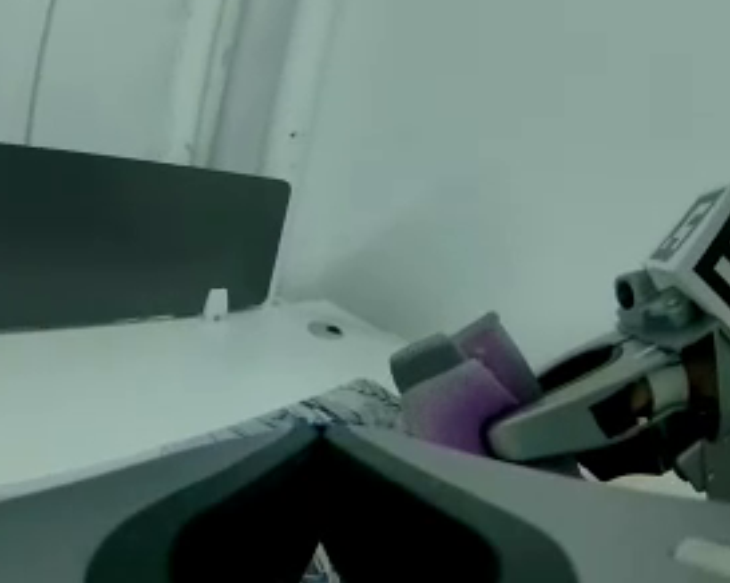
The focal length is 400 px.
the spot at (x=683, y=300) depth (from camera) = 0.18 m.
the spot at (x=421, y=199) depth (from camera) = 0.75 m.
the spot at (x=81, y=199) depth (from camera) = 0.42 m.
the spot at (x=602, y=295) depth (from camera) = 0.62 m.
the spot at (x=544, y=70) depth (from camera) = 0.60 m.
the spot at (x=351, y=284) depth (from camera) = 0.85 m.
